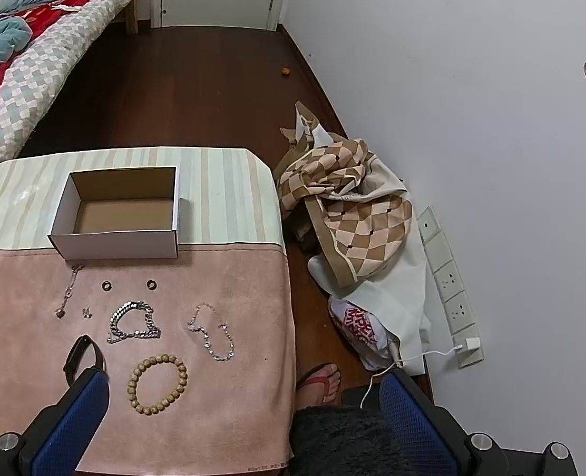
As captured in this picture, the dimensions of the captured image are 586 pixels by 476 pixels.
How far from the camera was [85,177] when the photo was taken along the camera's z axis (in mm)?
412

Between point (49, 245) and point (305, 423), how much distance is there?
487 millimetres

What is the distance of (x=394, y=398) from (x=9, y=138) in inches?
32.48

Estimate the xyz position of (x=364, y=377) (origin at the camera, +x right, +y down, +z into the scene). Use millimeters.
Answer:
(215, 386, 847)

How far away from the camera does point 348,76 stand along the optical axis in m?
1.274

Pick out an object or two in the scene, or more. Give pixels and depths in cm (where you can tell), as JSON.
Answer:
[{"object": "plastic bag", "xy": [362, 331], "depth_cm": 74.7}, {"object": "wooden bead bracelet", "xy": [157, 384]}, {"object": "black wristband", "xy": [80, 349], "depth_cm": 32.5}, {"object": "thin silver chain", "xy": [211, 331]}, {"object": "red sandal", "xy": [323, 378], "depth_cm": 76.7}, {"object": "open white cardboard box", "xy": [118, 219], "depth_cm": 44.5}]

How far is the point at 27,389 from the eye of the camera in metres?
0.274

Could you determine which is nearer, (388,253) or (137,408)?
(137,408)

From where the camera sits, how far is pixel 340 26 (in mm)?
1258

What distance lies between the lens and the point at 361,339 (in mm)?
757

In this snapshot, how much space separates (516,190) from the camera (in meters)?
0.574

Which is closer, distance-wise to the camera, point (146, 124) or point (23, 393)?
point (23, 393)

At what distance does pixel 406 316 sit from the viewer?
2.458ft

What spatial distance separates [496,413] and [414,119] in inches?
32.08

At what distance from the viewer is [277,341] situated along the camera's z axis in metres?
0.410

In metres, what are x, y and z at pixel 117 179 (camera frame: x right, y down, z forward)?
(-0.259, -0.096, 0.433)

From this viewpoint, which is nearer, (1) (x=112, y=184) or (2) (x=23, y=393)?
(2) (x=23, y=393)

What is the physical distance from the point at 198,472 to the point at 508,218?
0.731 meters
